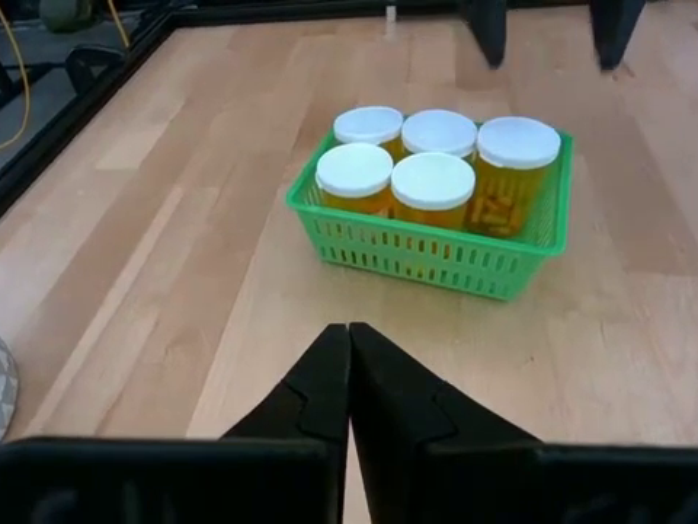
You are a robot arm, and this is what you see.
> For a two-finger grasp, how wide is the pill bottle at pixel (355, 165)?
Something like 4 cm.
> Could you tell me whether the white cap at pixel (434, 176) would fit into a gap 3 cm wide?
No
